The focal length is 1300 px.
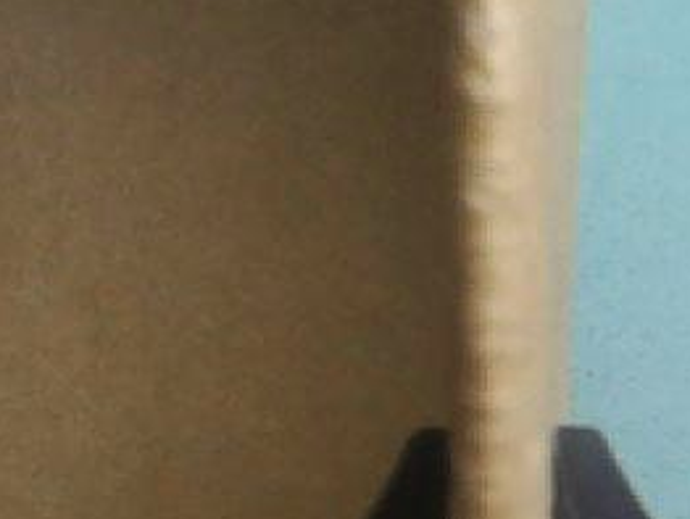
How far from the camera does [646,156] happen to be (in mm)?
442

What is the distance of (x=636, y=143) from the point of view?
1.457 feet

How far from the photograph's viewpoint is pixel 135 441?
0.180 metres

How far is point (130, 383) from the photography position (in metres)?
0.179

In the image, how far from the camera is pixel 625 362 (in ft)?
1.387

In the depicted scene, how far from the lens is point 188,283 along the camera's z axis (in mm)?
176

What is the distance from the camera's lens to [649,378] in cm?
42.1
